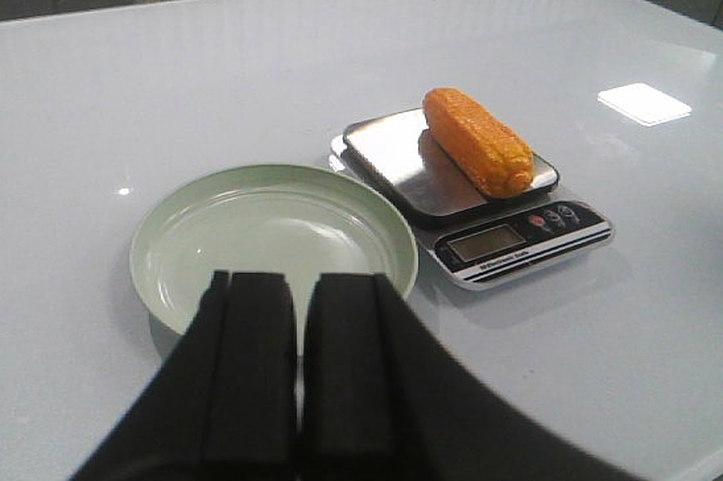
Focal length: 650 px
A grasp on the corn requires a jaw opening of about 4.5 cm.
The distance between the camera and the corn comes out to 47.9 cm.
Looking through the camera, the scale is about 46.7 cm away.
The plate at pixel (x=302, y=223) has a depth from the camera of 50.4 cm.
